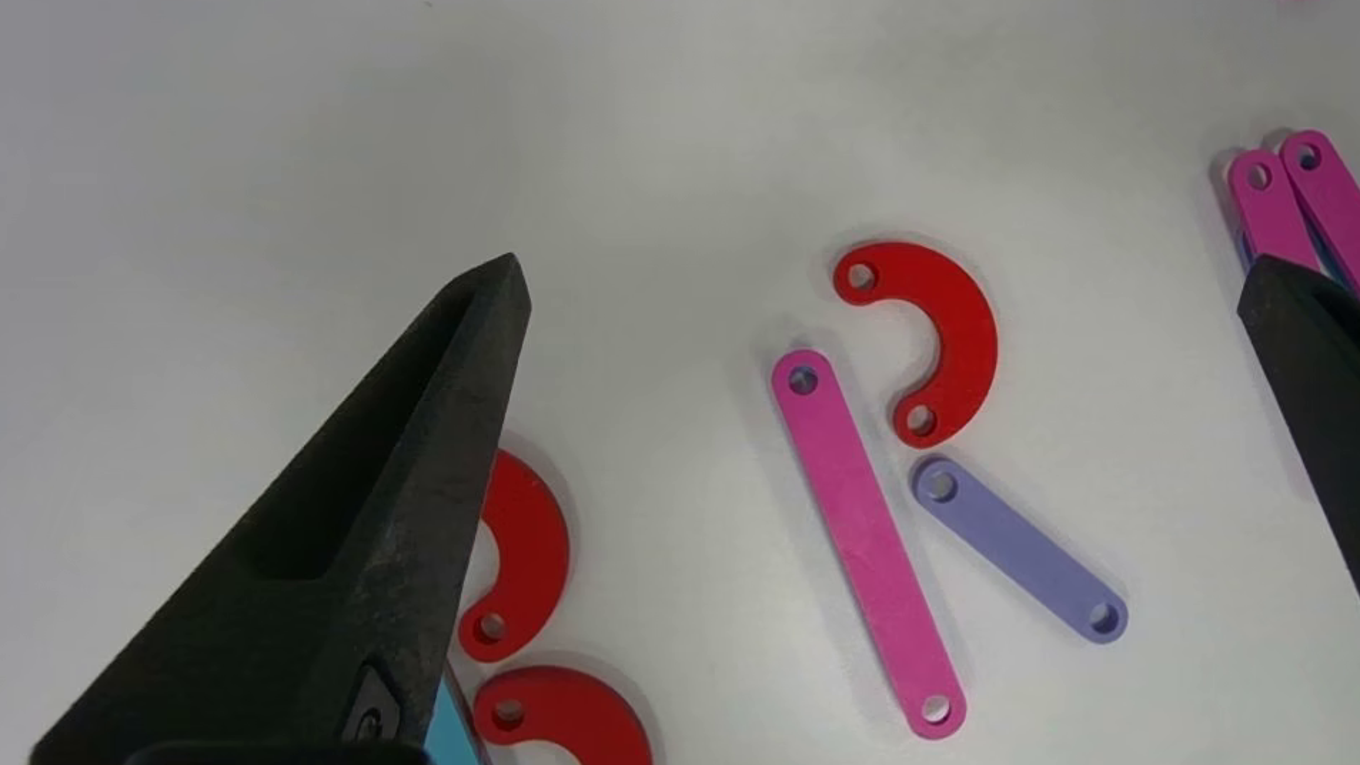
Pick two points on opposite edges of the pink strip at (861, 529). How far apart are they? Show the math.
Real size ≈ 13.2 cm
Endpoints: (791, 353), (945, 735)
Size in pixels = √((945 − 791)² + (735 − 353)²) = 412 px
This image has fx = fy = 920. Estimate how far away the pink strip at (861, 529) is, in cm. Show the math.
Distance = focal length × real size ÷ size in pixels = 920 × 13.2 ÷ 412 = 29.5 cm
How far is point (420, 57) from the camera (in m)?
0.294
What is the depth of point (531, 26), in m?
0.298
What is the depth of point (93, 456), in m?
0.277
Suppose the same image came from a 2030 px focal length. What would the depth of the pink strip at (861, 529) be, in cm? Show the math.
Distance = focal length × real size ÷ size in pixels = 2030 × 13.2 ÷ 412 = 65.0 cm
